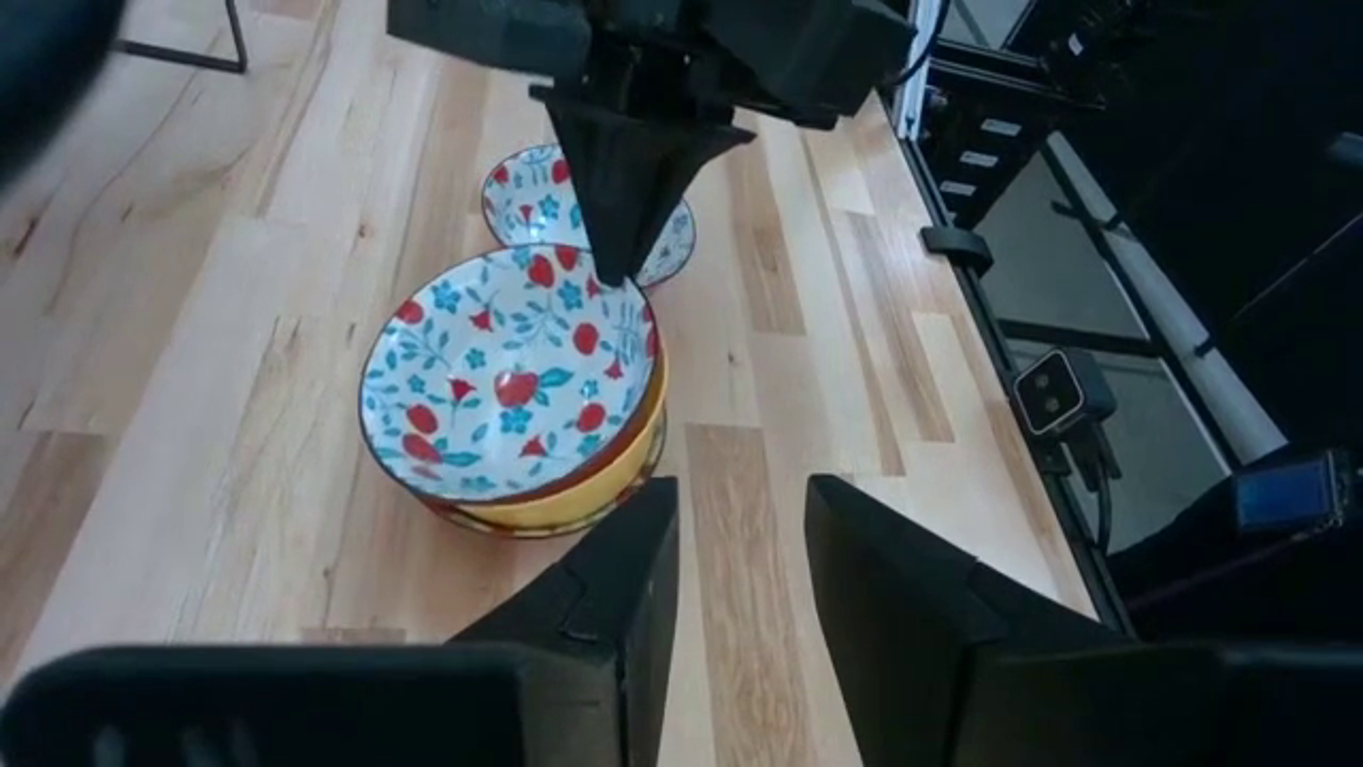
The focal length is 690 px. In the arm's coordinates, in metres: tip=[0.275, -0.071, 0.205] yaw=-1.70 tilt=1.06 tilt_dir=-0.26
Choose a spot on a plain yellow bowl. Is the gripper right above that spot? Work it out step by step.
Plain yellow bowl: pixel (556, 510)
Spot straight below the gripper: below the picture
Gap right in the picture ~ -0.029 m
Gap up in the picture ~ 0.079 m
Picture right, in the arm's axes = (cos(yaw), sin(yaw)) = (cos(-1.70), sin(-1.70)) = (-0.129, -0.992)
Picture up, in the arm's axes = (-sin(yaw), cos(yaw)) = (0.992, -0.129)
Move = gap right * picture right + gap up * picture up = -0.029 * (-0.129, -0.992) + 0.079 * (0.992, -0.129) = (0.082, 0.019) m
New position = tip + move = (0.275, -0.071) + (0.082, 0.019) = (0.357, -0.052) m
Distance to move = sqrt(0.082**2 + 0.019**2) = 0.084 m
Lined up (within 0.02 m)? 0.084 >= 0.02, so no
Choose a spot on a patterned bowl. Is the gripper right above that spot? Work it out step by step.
Patterned bowl: pixel (507, 369)
Spot straight below the gripper: below the picture
Gap right in the picture ~ -0.060 m
Gap up in the picture ~ 0.156 m
Picture right, in the arm's axes = (cos(yaw), sin(yaw)) = (cos(-1.70), sin(-1.70)) = (-0.129, -0.992)
Picture up, in the arm's axes = (-sin(yaw), cos(yaw)) = (0.992, -0.129)
Move = gap right * picture right + gap up * picture up = -0.060 * (-0.129, -0.992) + 0.156 * (0.992, -0.129) = (0.162, 0.039) m
New position = tip + move = (0.275, -0.071) + (0.162, 0.039) = (0.437, -0.032) m
Distance to move = sqrt(0.162**2 + 0.039**2) = 0.167 m
Lined up (within 0.02 m)? 0.167 >= 0.02, so no
